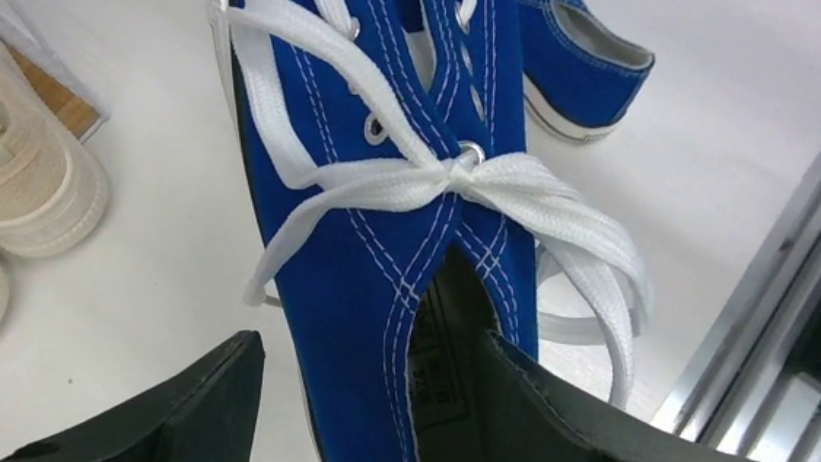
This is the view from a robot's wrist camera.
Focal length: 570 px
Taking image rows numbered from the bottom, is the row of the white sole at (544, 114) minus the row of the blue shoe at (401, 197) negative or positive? Positive
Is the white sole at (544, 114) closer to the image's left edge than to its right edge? No
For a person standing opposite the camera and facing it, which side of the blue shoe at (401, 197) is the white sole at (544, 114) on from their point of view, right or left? Left
